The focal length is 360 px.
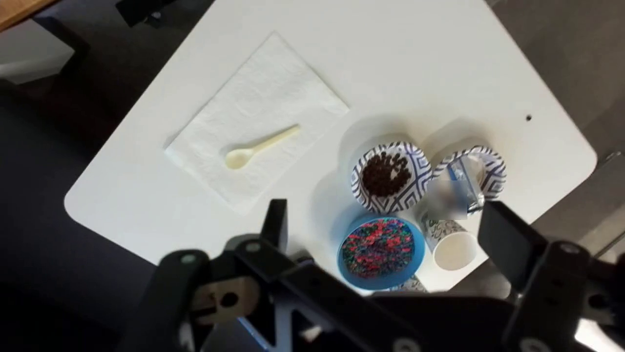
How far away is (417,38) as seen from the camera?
0.59 m

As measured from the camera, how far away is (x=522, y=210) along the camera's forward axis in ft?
2.58

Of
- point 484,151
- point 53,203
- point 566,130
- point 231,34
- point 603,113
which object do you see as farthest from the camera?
point 603,113

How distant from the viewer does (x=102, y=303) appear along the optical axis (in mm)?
1027

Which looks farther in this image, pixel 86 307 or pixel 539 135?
pixel 86 307

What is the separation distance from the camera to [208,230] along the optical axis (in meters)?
0.70

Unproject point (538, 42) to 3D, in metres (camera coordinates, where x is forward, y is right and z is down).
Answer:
(1.410, 0.878, -0.530)

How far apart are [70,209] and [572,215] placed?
219.0 cm

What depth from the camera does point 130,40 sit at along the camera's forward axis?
122.8 cm

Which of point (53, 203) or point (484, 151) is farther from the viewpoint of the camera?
point (53, 203)

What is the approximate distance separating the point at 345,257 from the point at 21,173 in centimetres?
76.5

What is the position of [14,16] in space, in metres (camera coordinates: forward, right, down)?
(0.464, -0.389, -0.209)

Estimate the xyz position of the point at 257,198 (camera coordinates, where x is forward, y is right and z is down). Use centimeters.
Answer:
(67.9, -11.1, 4.0)

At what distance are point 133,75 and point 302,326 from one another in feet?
4.60

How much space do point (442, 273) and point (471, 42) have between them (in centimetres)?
49.8

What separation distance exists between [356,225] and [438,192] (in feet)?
0.63

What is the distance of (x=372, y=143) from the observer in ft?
2.17

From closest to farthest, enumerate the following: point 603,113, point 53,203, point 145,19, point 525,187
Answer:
point 525,187, point 53,203, point 145,19, point 603,113

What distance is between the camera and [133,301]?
1.04 metres

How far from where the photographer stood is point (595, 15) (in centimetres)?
139.1

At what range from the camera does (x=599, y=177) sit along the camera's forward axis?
178.8 cm

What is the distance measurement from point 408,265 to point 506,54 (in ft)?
1.41

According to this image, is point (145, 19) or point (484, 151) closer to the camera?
point (484, 151)
